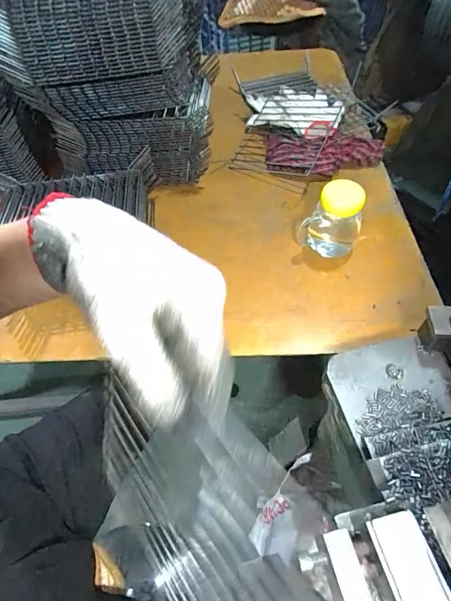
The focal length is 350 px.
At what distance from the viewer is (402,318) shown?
531mm

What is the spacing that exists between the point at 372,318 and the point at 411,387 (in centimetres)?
14.1

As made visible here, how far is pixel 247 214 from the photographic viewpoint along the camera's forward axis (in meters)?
0.711

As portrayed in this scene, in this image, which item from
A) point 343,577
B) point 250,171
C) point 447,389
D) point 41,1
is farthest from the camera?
point 250,171

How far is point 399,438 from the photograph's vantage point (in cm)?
37.7

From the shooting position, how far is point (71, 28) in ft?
1.795

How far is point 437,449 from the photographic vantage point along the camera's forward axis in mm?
334

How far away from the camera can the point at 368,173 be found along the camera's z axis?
73.1 cm

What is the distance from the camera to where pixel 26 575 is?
0.958ft

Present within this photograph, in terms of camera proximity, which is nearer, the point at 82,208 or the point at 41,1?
the point at 82,208

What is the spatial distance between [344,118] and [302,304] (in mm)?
479

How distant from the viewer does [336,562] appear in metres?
0.269

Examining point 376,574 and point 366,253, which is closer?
point 376,574

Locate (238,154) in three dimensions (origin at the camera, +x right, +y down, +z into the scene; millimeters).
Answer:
(29, -327, 791)

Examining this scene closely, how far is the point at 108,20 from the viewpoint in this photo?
54.6 centimetres

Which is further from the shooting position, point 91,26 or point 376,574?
point 91,26

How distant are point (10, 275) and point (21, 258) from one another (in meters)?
0.014

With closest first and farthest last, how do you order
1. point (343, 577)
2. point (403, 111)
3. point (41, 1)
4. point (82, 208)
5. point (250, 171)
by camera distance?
point (82, 208)
point (343, 577)
point (41, 1)
point (250, 171)
point (403, 111)

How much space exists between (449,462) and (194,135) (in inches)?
24.75

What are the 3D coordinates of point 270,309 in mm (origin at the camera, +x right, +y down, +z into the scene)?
(71, 14, 556)

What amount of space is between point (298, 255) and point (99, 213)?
471 mm

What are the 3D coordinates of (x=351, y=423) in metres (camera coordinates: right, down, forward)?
(0.142, 0.139, 0.398)

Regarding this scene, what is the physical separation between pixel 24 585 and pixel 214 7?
270.5 centimetres
